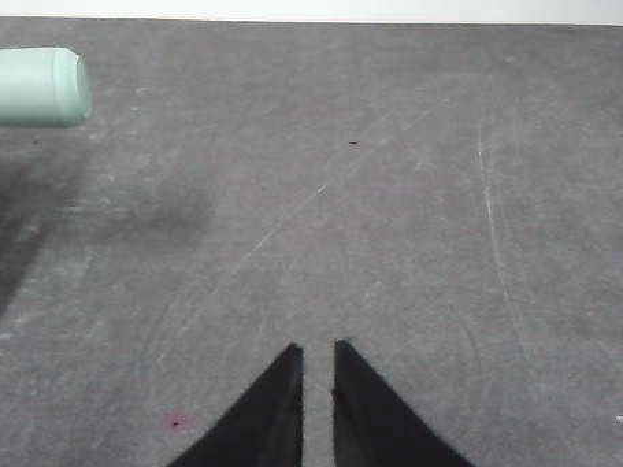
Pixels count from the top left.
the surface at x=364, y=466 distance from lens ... 8.7 cm
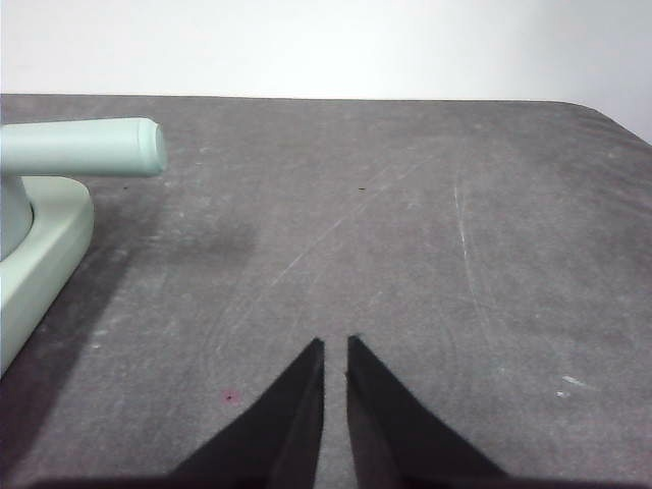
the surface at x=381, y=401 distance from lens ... 8.7 cm
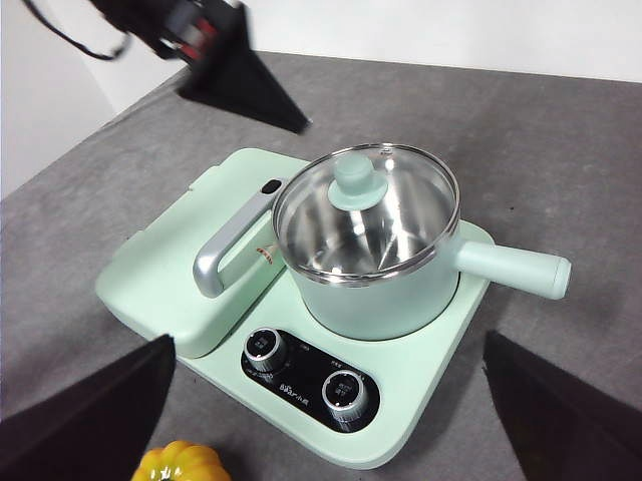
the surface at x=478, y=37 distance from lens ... 72.7 cm
